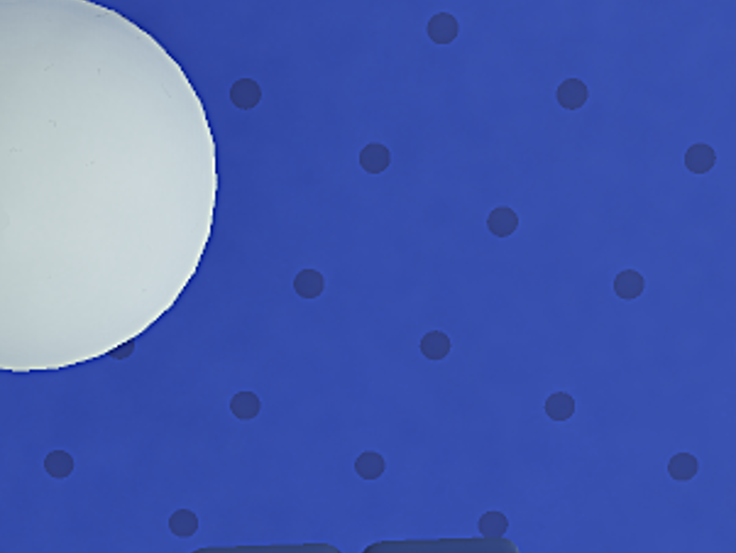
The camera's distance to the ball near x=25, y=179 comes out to 15.0 centimeters.
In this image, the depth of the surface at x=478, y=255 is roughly 19.5 centimeters.
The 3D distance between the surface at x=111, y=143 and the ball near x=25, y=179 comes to 0.9 centimeters.
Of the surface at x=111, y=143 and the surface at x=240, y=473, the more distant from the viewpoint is the surface at x=240, y=473.
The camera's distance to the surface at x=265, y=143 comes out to 19.0 centimeters.
